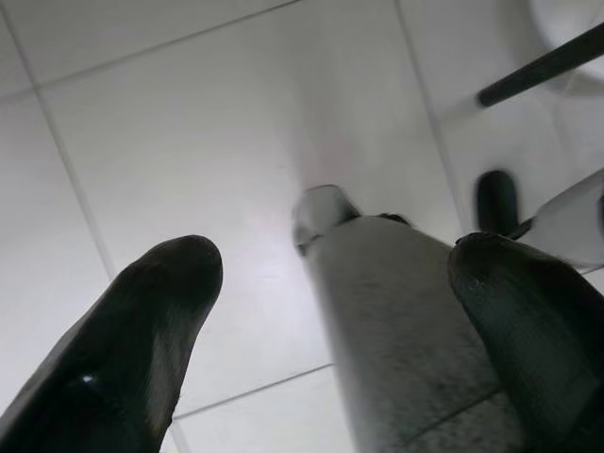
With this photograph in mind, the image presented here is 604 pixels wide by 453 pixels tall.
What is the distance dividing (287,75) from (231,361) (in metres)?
0.47

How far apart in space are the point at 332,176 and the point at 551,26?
1.289 feet

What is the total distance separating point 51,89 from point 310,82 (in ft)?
1.29

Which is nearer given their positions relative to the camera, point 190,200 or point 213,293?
point 213,293

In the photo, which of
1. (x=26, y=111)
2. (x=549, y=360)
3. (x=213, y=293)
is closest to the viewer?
(x=549, y=360)

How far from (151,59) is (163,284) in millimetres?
612

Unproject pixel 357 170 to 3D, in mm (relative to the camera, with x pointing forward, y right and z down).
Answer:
(605, 78, -87)

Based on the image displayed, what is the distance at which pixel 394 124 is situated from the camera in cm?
60.3

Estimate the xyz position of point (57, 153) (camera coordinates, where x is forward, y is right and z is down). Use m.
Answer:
(0.581, -0.384, -0.111)

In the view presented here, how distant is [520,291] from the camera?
0.238 ft

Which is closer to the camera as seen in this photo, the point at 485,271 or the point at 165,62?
the point at 485,271

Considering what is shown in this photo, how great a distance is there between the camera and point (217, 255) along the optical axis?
0.336 ft

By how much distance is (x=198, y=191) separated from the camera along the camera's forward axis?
59.5 centimetres

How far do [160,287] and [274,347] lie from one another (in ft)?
1.95

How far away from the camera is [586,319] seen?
62 mm

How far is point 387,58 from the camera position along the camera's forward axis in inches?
23.40

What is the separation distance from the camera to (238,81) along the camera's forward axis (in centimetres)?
58.6

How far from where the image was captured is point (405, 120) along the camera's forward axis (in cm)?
60.4

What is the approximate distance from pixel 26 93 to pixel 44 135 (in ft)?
0.22

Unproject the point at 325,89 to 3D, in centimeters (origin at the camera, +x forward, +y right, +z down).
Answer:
(59.2, 2.7, -21.1)

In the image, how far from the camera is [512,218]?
61.8 cm

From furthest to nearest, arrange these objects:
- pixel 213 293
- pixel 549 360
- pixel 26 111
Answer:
pixel 26 111 → pixel 213 293 → pixel 549 360

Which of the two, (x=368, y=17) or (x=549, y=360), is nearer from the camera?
(x=549, y=360)
